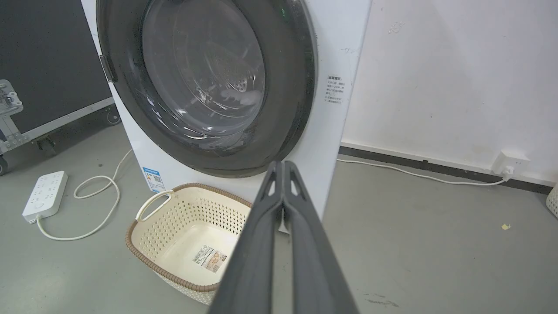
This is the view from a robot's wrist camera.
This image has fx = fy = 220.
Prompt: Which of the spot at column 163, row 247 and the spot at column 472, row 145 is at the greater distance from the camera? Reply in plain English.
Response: The spot at column 472, row 145 is the more distant one.

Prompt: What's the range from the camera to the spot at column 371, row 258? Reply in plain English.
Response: Its depth is about 61.9 cm.

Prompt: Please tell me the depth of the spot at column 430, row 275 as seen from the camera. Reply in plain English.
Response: 57.8 cm or so.

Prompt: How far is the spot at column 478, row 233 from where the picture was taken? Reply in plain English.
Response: Approximately 68.8 cm.

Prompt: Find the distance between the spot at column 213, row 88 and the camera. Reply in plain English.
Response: Estimated at 49.8 cm.

